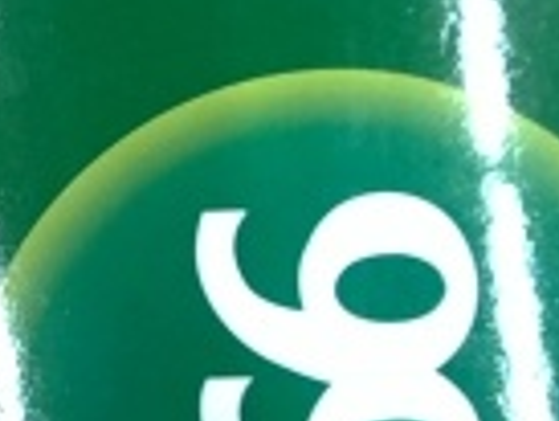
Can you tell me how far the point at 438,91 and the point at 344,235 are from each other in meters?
0.013

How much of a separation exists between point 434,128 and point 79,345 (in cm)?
3.1

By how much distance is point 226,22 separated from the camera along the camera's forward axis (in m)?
0.067

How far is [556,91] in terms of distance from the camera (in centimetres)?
6.8

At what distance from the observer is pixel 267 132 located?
0.066 metres

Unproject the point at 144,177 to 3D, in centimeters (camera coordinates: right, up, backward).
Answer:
(-1.0, 0.2, -6.6)

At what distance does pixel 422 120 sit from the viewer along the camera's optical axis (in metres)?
0.067

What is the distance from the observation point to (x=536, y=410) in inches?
2.59

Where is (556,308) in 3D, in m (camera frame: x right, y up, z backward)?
(0.020, -0.007, -0.067)

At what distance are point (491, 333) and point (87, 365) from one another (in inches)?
1.18

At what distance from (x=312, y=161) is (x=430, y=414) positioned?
0.021 metres

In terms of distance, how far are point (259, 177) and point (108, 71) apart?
0.045ft

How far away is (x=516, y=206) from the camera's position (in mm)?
67

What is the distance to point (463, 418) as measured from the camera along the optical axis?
6.5cm

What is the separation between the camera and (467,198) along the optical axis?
2.63 inches

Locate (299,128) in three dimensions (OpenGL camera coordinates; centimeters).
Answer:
(0.1, 0.6, -6.7)

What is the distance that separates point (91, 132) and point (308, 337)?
2.2 cm

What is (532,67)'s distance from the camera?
6.8 cm
